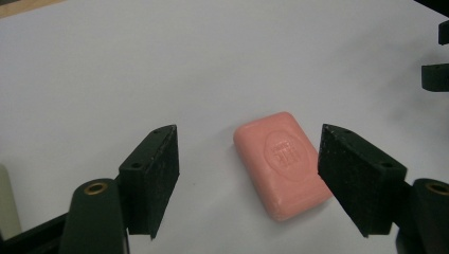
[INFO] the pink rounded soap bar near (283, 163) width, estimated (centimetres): 5
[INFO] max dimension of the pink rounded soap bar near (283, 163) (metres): 0.08
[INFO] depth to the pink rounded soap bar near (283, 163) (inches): 7
